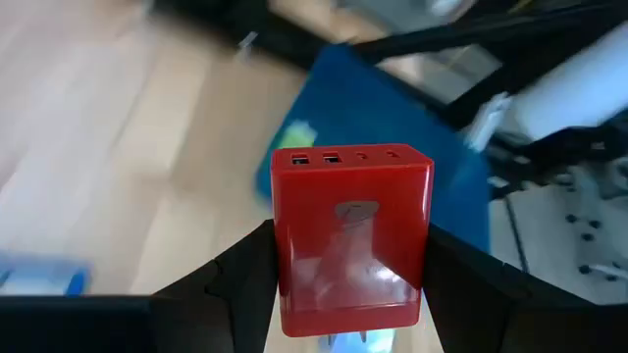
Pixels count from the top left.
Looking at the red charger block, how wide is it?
roughly 4.3 cm
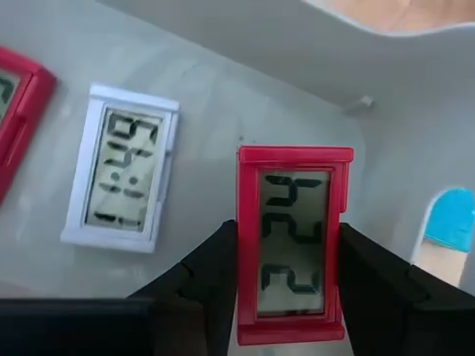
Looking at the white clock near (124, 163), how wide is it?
roughly 3.8 cm
